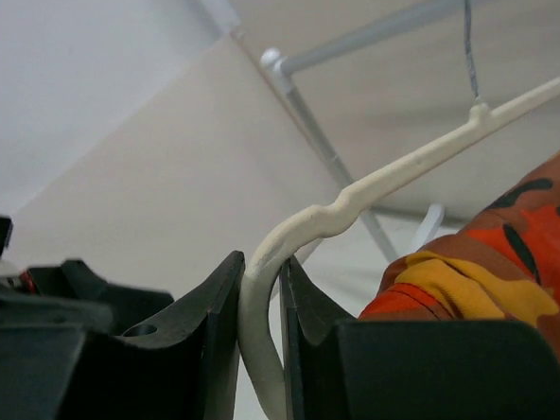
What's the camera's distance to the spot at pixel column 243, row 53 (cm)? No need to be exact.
86 cm.
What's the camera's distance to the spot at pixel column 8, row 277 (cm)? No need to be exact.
31 cm.
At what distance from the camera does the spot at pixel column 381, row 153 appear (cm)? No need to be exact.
82 cm.
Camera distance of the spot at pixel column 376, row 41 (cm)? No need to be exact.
38 cm.
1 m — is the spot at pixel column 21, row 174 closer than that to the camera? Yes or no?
Yes.
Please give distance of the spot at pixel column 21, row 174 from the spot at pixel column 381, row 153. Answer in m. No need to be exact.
0.71 m.
